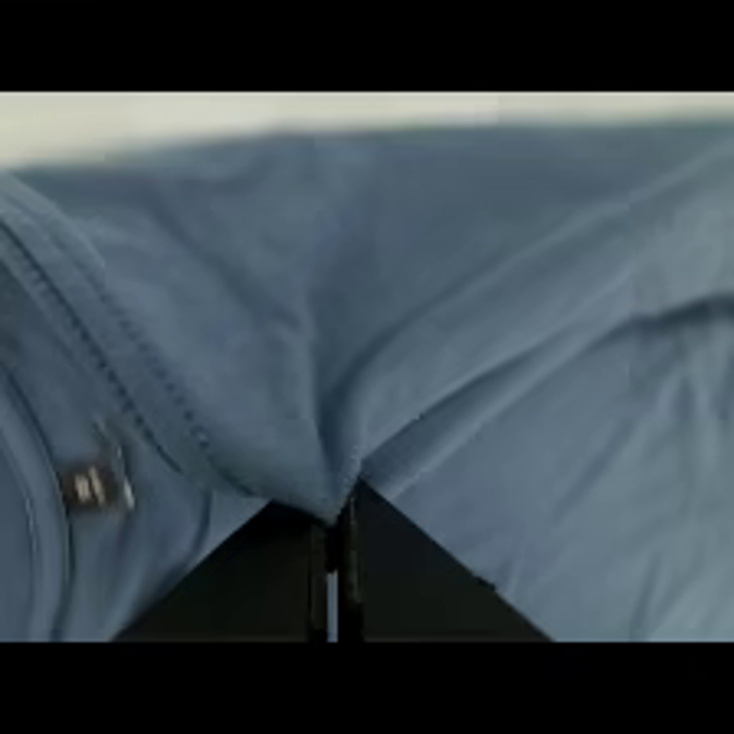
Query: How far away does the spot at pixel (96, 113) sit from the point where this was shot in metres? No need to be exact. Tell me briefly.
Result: Approximately 0.21 m.
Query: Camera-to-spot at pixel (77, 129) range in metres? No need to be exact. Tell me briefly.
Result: 0.21 m or so.
